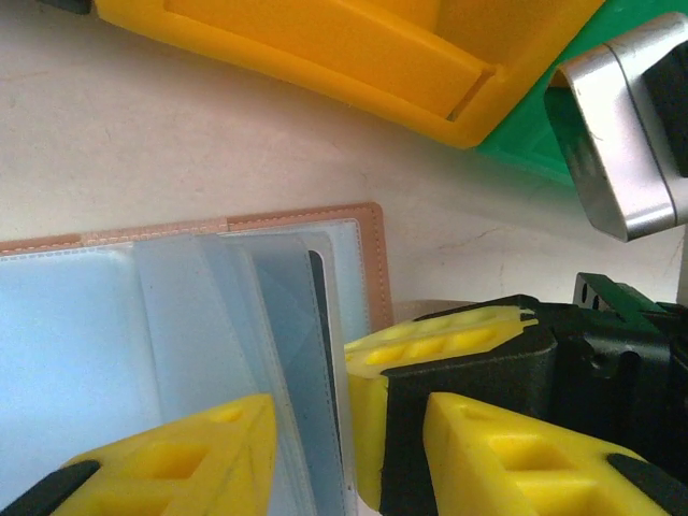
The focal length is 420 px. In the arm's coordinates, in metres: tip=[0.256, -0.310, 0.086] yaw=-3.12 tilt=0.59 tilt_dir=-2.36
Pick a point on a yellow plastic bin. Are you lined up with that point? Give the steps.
Yellow plastic bin: pixel (323, 43)
Going straight down, the gripper lands at: (335, 400)
Error right in the picture ≈ 0.005 m, ignoring height (the point only appears left of the landing spot because of the viewpoint)
Error up in the picture ≈ 0.091 m
Picture right, in the arm's axes = (cos(yaw), sin(yaw)) = (cos(-3.12), sin(-3.12)) = (-1.000, -0.022)
Picture up, in the arm's axes = (-sin(yaw), cos(yaw)) = (0.022, -1.000)
Move = error right · picture right + error up · picture up = 0.005 · (-1.000, -0.022) + 0.091 · (0.022, -1.000) = (-0.003, -0.091) m
Goal = tip + move = (0.256, -0.310) + (-0.003, -0.091) = (0.253, -0.401) m
Length of the move = √((-0.003)² + (-0.091)²) = 0.091 m
Lined up (within 0.02 m)? 0.091 ≥ 0.02, so no
